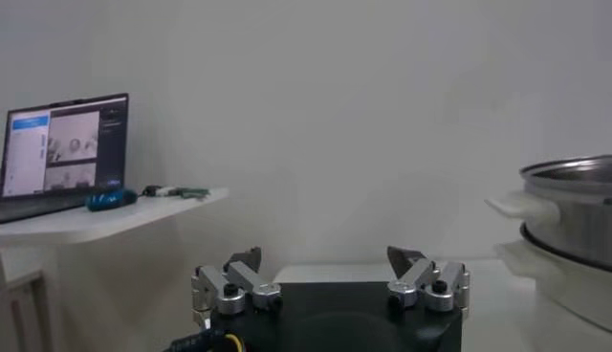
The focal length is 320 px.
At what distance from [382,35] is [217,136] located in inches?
18.35

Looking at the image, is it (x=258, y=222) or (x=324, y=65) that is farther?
(x=258, y=222)

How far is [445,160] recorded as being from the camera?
688 millimetres

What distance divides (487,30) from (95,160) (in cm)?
93.0

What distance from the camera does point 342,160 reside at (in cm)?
74.1

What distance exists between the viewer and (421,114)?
690 mm

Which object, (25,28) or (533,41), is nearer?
(533,41)

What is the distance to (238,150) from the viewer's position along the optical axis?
31.53 inches

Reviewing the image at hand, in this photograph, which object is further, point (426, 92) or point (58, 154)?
point (58, 154)

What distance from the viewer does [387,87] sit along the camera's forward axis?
70.3cm

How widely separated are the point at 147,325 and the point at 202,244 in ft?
1.031

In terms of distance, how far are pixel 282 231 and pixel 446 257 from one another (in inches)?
15.23

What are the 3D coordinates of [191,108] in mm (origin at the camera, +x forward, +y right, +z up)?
(823, -308, 185)

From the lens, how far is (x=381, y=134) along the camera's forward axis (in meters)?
0.716

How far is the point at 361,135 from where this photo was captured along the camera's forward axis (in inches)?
28.58

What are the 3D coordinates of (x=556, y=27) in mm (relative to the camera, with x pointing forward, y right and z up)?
(609, 484, 297)

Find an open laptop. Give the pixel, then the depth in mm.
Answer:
(64, 154), 777 mm

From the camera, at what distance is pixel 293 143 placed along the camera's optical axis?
2.514 ft
